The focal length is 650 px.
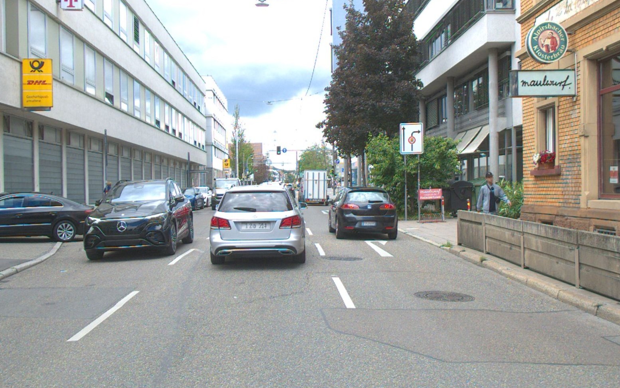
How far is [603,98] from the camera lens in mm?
12527

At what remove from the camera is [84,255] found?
15.7 meters

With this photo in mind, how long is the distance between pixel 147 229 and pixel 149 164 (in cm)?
3535

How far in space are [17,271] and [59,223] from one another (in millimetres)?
6871

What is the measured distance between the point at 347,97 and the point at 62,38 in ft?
48.2

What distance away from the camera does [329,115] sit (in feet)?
144

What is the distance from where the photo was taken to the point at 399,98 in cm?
3163

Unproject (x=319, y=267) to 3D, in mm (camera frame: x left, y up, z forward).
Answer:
(-169, -1286, 11861)

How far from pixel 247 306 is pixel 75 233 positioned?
41.9 ft

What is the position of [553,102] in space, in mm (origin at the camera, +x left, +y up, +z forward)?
(-5319, 1909, 14150)

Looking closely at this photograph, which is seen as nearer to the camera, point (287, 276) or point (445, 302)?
point (445, 302)

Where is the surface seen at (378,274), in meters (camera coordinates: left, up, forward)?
(-1.19, -1.32, 11.16)

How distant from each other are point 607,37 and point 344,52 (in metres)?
31.6

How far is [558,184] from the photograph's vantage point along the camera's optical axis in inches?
552

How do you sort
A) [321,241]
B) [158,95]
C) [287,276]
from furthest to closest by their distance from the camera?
[158,95]
[321,241]
[287,276]

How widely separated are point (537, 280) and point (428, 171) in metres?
17.6

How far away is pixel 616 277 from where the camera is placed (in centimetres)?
826

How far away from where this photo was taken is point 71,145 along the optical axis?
1206 inches

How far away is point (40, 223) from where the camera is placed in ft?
61.6

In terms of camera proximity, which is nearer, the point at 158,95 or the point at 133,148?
the point at 133,148

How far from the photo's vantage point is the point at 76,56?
29.0 m

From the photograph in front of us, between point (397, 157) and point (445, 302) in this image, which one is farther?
point (397, 157)

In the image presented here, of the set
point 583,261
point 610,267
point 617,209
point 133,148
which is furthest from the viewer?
point 133,148
